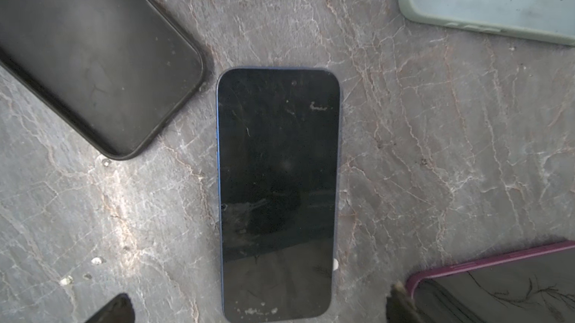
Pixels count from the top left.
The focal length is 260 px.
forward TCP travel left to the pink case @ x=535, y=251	7.5 cm
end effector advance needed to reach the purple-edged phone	6.1 cm
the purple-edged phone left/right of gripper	right
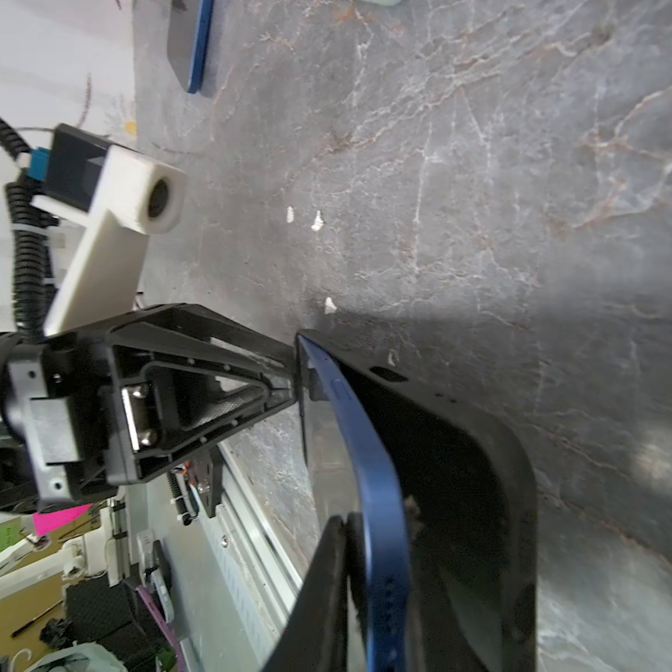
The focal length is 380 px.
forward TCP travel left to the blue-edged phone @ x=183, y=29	30.9 cm
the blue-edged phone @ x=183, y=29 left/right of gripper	left
